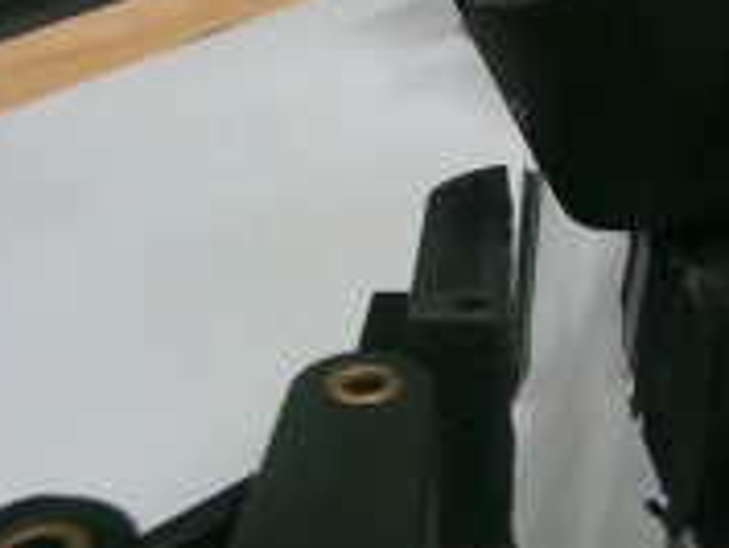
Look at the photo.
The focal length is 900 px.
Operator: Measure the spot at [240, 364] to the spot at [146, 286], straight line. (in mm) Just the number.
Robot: 47
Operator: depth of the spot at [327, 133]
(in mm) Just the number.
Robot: 349
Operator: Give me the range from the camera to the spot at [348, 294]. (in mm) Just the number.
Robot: 283
